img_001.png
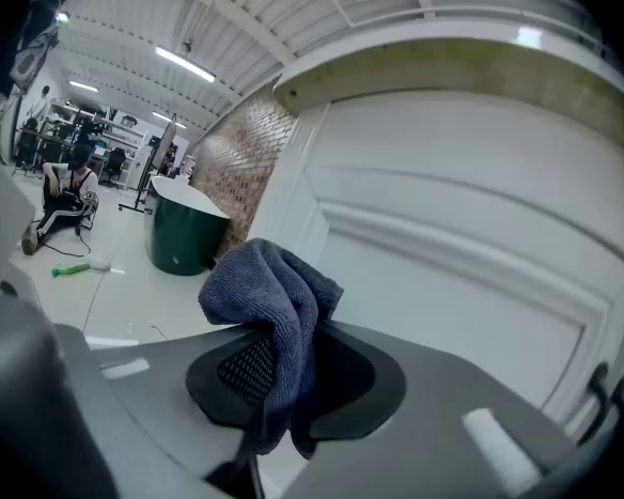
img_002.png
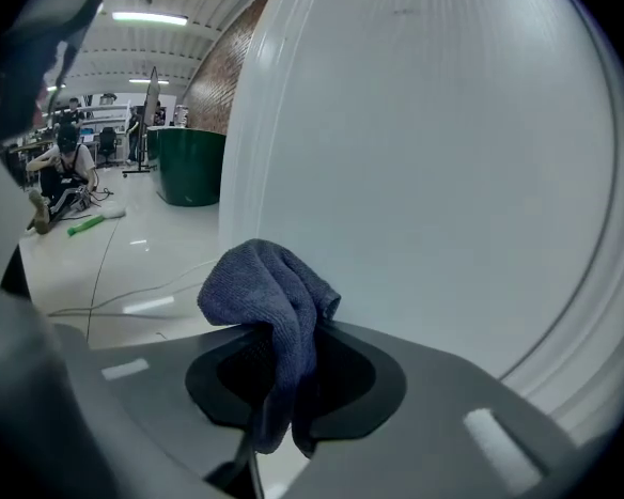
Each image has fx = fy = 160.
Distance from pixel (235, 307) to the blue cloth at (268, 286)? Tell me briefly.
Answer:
The Euclidean distance from the blue cloth at (268, 286) to pixel (235, 307) measures 2 cm.
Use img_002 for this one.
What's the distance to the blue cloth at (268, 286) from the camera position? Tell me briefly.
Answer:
The camera sees the blue cloth at (268, 286) at a depth of 9 cm.
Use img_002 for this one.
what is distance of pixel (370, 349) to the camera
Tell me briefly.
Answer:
The camera is separated from pixel (370, 349) by 7 cm.
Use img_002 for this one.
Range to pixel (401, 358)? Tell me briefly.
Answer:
The distance between the lens and pixel (401, 358) is 6 cm.
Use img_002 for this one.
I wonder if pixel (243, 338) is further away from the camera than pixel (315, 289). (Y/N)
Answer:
N
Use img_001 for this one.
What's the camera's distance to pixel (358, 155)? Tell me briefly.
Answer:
From the lens, pixel (358, 155) is about 10 cm away.
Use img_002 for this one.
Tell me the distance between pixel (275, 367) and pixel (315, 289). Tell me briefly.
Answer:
A string stretched from pixel (275, 367) to pixel (315, 289) would measure 6 cm.
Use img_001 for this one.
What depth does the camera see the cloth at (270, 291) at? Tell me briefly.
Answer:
The cloth at (270, 291) lies at roughly 9 cm from the camera.
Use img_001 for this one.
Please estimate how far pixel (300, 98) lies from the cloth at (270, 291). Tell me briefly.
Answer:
As the crow flies, pixel (300, 98) to the cloth at (270, 291) is 20 cm.
